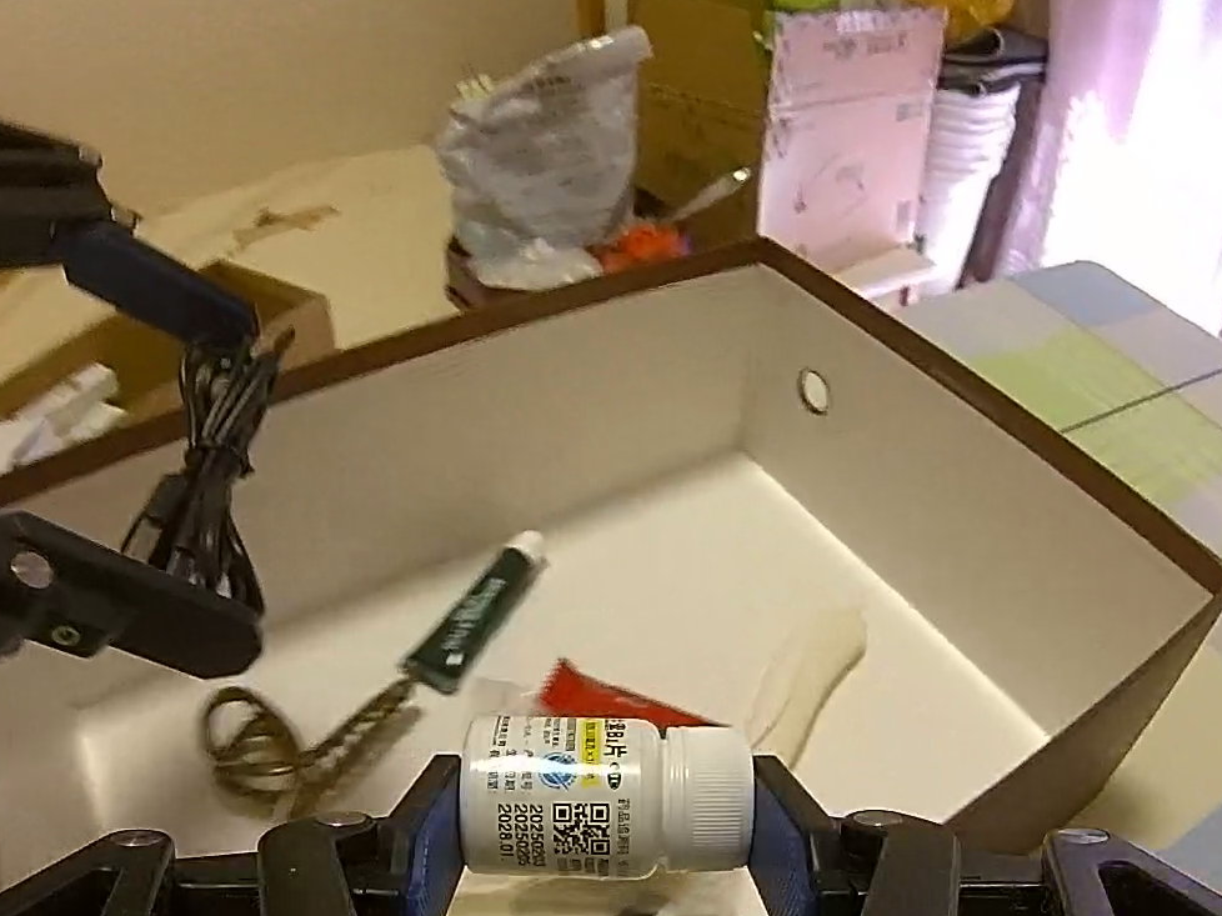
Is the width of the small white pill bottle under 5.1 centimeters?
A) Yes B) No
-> A) Yes
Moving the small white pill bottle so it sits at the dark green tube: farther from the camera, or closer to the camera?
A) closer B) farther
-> B) farther
